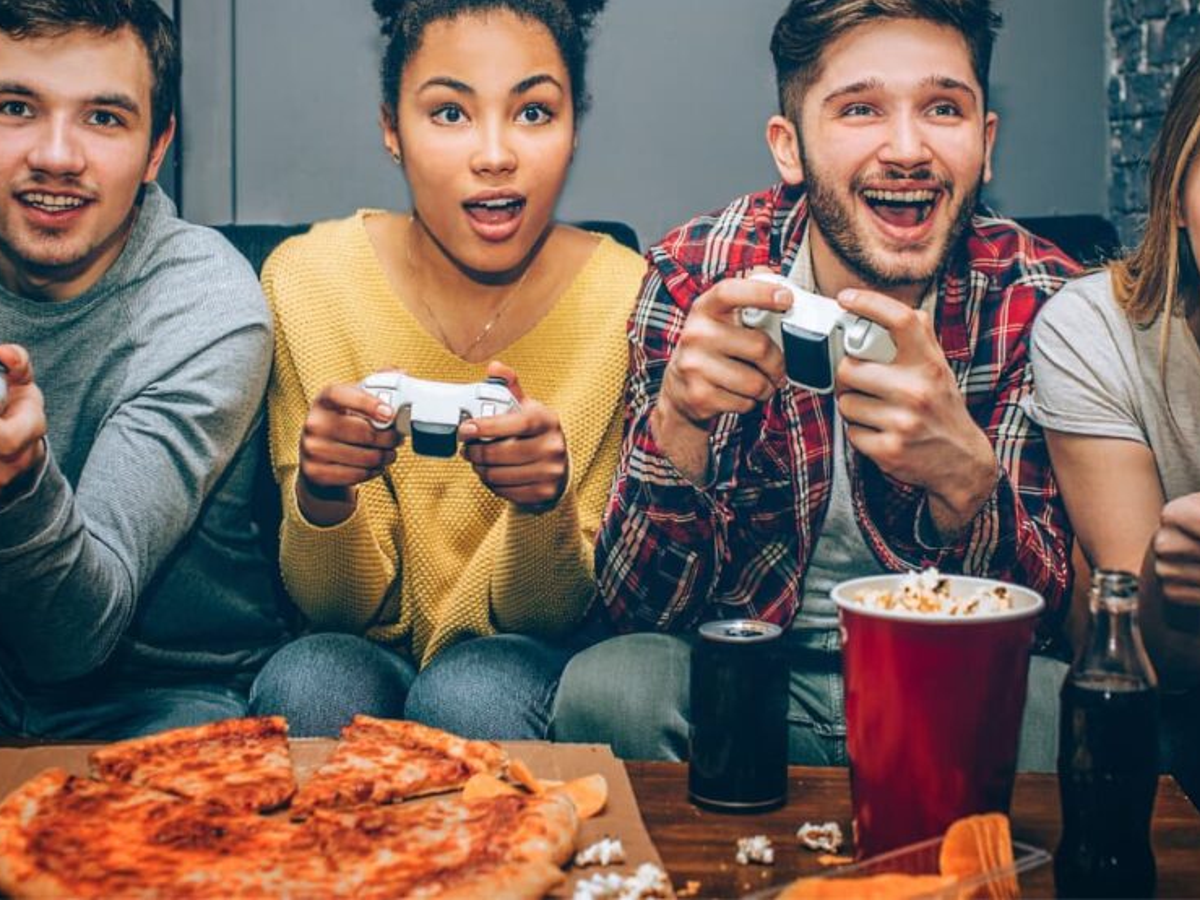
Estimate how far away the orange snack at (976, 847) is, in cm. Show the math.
Endpoints: (940, 847), (1013, 847)
Actual span ≈ 5.7 cm
Span in pixels = 1013 - 940 = 73 px
Focal length ≈ 1470 px
Distance = focal length × actual span / span in pixels = 1470 × 5.7 / 73 = 114.8 cm
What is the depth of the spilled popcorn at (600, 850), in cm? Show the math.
Endpoints: (574, 858), (625, 851)
Actual span ≈ 4.2 cm
Span in pixels = √((625 - 574)² + (858 - 851)²) = 51 px
Distance = focal length × actual span / span in pixels = 1470 × 4.2 / 51 = 121.1 cm
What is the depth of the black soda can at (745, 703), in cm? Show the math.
Endpoints: (738, 618), (734, 813)
Actual span ≈ 17.4 cm
Span in pixels = √((738 - 734)² + (813 - 618)²) = 195 px
Distance = focal length × actual span / span in pixels = 1470 × 17.4 / 195 = 131.2 cm
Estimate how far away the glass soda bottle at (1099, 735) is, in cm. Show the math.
Endpoints: (1116, 572), (1104, 899)
Actual span ≈ 26.0 cm
Span in pixels = √((1116 - 1104)² + (899 - 572)²) = 327 px
Distance = focal length × actual span / span in pixels = 1470 × 26.0 / 327 = 116.9 cm
